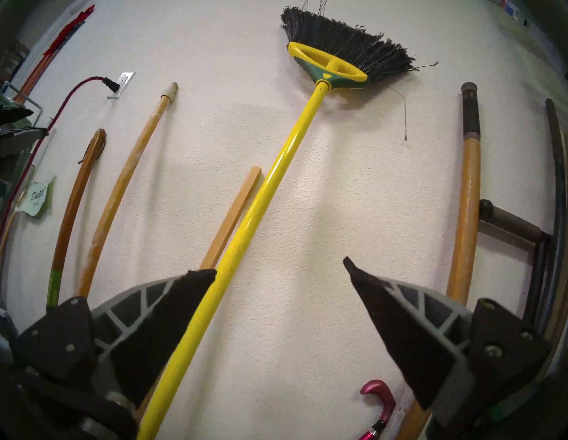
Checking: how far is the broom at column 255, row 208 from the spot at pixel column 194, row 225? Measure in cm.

Approximately 21.8 cm.

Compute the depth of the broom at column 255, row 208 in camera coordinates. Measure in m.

Approximately 0.311 m.

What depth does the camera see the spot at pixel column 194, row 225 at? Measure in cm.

Approximately 46.4 cm.

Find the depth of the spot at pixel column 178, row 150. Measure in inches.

Approximately 20.2 in.

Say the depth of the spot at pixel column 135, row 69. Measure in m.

Approximately 0.624 m.

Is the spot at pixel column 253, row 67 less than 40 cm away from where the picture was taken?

Nope.

